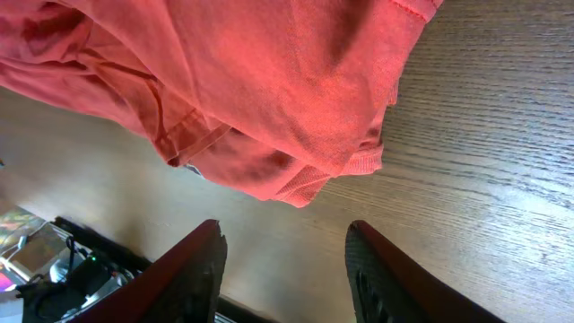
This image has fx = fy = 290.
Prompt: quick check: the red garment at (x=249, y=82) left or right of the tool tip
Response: left

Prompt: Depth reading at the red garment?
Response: 13.7 centimeters

